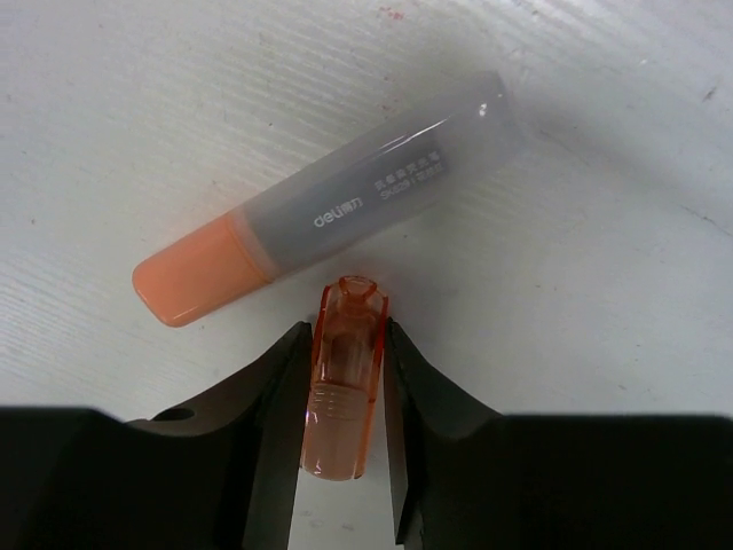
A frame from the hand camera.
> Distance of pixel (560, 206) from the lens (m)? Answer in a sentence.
As far as I can tell, pixel (560, 206) is 0.121 metres from the camera.
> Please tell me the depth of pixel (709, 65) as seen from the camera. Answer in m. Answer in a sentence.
In this image, the depth of pixel (709, 65) is roughly 0.101 metres.
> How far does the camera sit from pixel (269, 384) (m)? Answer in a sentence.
Looking through the camera, pixel (269, 384) is about 0.092 metres away.
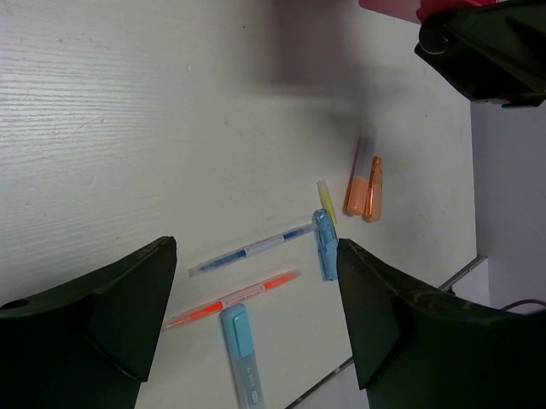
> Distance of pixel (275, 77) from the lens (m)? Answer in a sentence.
As far as I can tell, pixel (275, 77) is 0.334 metres from the camera.
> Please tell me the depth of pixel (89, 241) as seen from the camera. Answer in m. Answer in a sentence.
In this image, the depth of pixel (89, 241) is roughly 0.232 metres.
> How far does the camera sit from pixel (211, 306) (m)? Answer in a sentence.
Looking through the camera, pixel (211, 306) is about 0.294 metres away.
